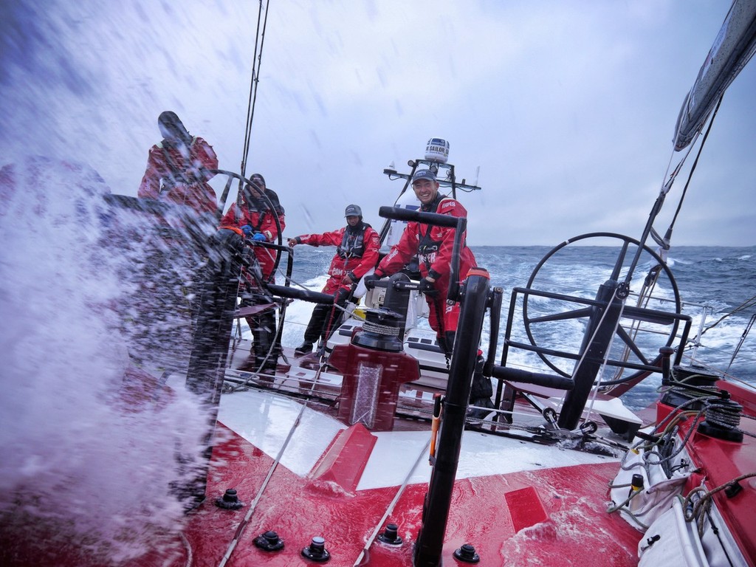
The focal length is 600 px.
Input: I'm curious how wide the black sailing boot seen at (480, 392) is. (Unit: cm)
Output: 12.9 cm or so.
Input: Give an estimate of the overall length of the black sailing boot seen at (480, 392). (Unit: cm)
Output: 36.3 cm, roughly.
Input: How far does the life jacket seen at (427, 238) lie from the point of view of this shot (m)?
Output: About 4.170 m from the camera.
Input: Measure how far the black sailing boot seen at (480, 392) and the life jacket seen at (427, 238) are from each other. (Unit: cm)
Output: Roughly 121.5 cm in a straight line.
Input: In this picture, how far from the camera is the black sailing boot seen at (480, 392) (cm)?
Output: It's roughly 343.6 cm from the lens.
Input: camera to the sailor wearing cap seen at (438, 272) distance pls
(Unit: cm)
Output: That's 362.6 cm.
